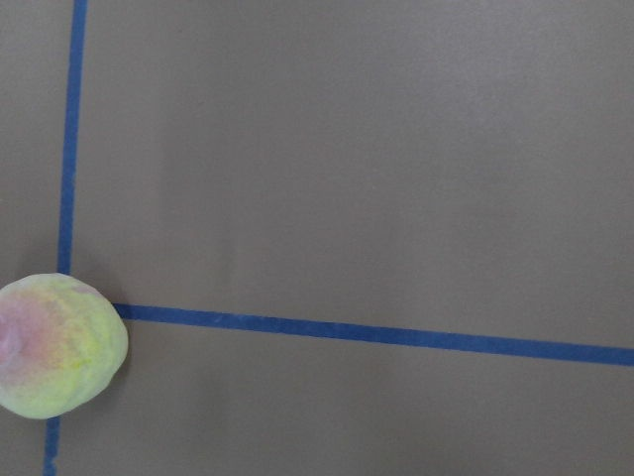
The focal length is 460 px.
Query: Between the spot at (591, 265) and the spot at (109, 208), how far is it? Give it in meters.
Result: Approximately 0.301 metres.
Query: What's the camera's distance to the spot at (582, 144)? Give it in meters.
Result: Approximately 0.264 metres.
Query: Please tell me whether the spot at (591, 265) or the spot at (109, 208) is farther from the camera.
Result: The spot at (109, 208).
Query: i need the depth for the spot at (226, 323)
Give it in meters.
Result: Approximately 0.291 metres.
